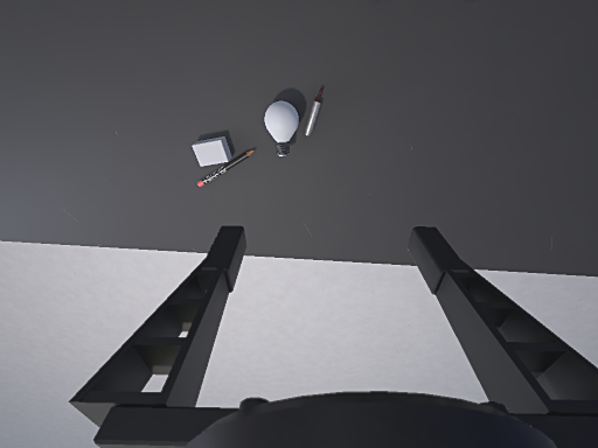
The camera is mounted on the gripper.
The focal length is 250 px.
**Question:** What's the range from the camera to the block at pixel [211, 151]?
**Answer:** 31.0 centimeters

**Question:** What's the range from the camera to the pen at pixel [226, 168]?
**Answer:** 33.3 centimeters

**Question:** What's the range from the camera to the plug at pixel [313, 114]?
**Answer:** 28.9 centimeters

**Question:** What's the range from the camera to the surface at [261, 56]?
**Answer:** 26.9 centimeters

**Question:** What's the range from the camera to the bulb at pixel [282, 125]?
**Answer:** 27.0 centimeters

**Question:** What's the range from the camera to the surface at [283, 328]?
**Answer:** 159.8 centimeters

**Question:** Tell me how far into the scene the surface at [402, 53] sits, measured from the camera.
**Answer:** 26.1 centimeters

